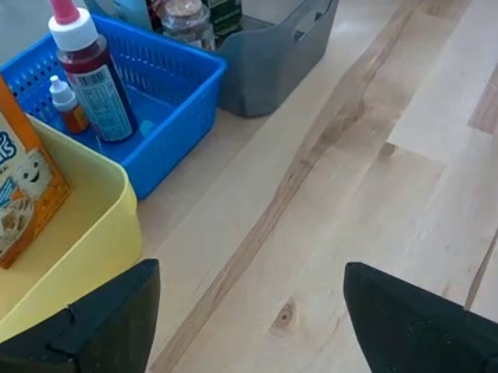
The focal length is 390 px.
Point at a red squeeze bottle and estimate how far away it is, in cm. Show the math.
Pixel: (84, 56)
Edges: (66, 74), (111, 57)
Size in pixels = √((111 − 66)² + (74 − 57)²) = 48 px
Physical size ≈ 3.2 cm
Depth = focal length × physical size / size in pixels = 390 × 3.2 / 48 = 26.0 cm
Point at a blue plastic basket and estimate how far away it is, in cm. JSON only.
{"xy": [171, 74], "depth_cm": 29.8}
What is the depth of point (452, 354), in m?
0.06
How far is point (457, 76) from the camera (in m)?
0.31
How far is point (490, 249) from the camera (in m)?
0.23
